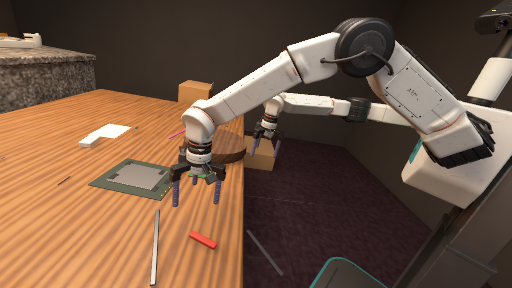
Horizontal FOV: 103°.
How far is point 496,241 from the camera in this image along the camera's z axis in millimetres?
598

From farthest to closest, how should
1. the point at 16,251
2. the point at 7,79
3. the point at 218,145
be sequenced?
the point at 7,79
the point at 218,145
the point at 16,251

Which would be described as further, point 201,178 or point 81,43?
point 81,43

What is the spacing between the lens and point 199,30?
3.110 m

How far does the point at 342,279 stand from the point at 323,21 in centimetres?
336.6

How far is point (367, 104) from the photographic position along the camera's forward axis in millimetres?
889

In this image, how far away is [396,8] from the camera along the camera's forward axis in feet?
10.257

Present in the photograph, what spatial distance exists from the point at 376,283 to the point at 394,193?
1910mm

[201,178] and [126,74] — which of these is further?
[126,74]

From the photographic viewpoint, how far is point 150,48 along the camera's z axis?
3175mm

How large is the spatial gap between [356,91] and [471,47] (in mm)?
1611

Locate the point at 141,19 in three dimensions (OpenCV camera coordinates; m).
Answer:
(-1.692, -1.840, 3.014)

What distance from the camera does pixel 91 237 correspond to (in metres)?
0.579

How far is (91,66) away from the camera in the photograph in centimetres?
204.6

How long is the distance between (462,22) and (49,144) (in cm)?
364.0

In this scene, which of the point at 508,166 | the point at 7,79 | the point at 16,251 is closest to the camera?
the point at 16,251

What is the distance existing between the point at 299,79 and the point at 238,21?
10.453 feet

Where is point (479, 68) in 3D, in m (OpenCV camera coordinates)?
(2.148, -0.726, 1.960)

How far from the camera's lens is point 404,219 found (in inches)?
88.20

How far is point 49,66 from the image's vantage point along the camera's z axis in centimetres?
160.0

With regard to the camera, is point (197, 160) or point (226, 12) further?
point (226, 12)

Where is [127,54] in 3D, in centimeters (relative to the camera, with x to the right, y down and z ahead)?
(-201.2, -140.1, 319.3)

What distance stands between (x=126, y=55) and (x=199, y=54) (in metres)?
1.133
